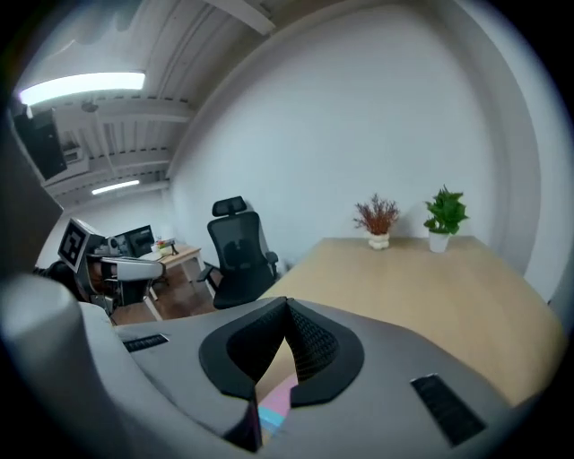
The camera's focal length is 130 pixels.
As far as I can tell, point <194, 134> is 2.28 meters from the camera.
A straight line from point <284, 210> to point <179, 255> would be 1.54 meters long.
The range from the camera to point <366, 161> is 0.87 meters.
Point <227, 281> sits 1.37 meters from the camera.
From the lens, point <179, 255> is about 1.60 meters away.
Point <284, 210> lies at roughly 1.43 meters from the camera.
As far as I can tell, point <326, 188> is 1.11 meters from the camera.
